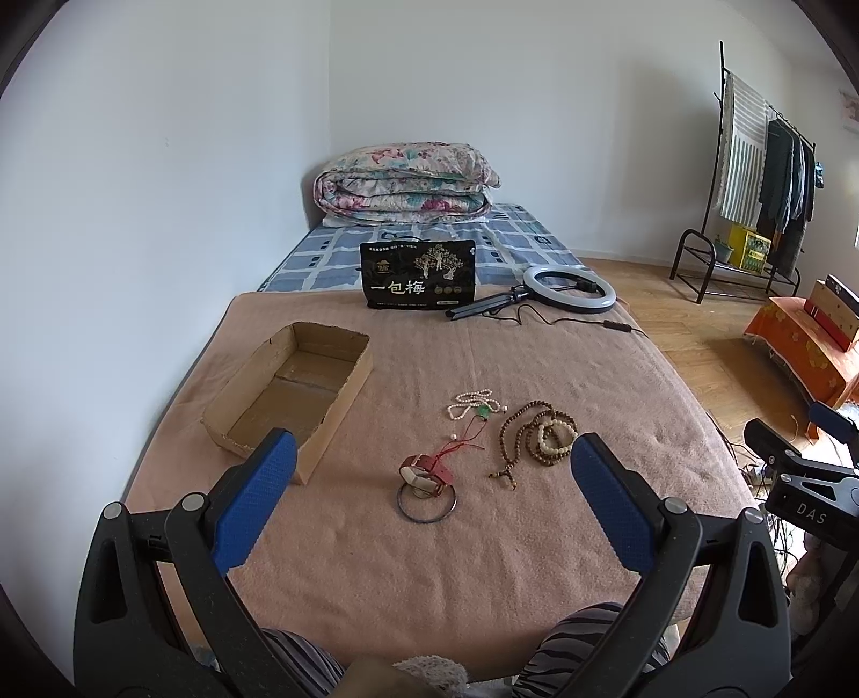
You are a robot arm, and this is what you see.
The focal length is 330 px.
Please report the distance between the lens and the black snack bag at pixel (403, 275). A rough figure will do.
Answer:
Roughly 68 cm
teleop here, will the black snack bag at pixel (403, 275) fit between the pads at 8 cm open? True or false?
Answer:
False
